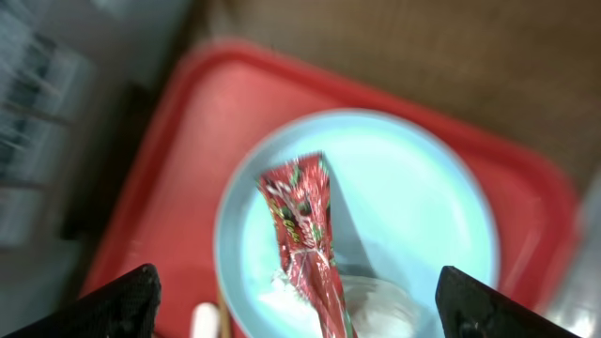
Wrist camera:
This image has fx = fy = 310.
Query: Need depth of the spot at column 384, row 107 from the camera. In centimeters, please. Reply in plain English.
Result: The camera sees the spot at column 384, row 107 at a depth of 21.9 cm.
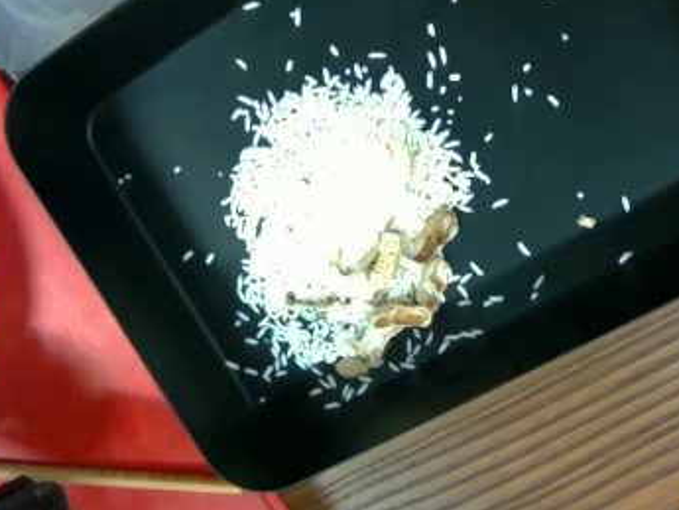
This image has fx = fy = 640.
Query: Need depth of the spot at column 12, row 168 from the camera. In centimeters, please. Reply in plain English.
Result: The camera sees the spot at column 12, row 168 at a depth of 29.2 cm.
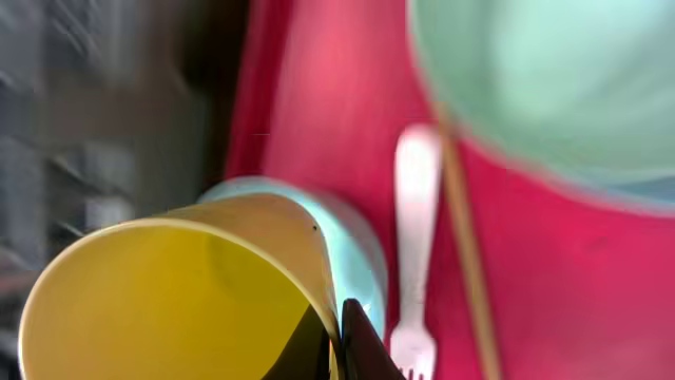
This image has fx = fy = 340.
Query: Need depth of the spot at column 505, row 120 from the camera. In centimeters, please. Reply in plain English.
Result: The camera sees the spot at column 505, row 120 at a depth of 15.1 cm.
